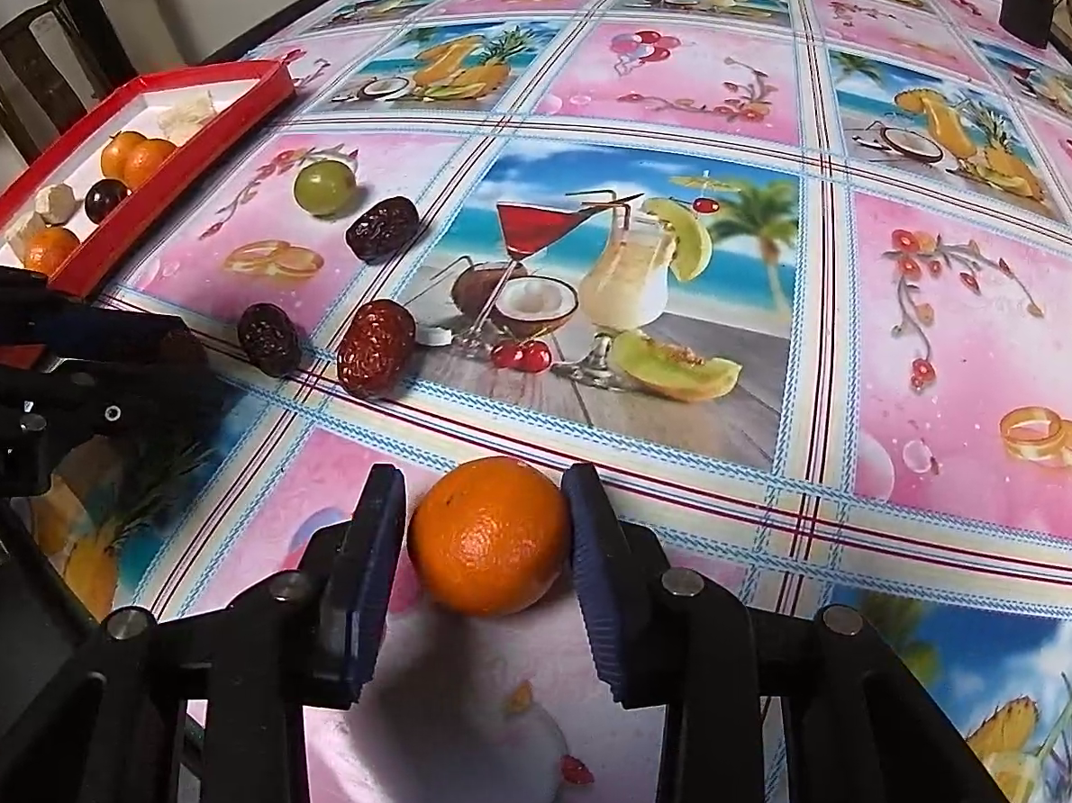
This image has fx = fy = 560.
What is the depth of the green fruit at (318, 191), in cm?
23.5
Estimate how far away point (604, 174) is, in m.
0.206
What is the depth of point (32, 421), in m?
0.098
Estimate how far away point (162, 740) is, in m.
0.049
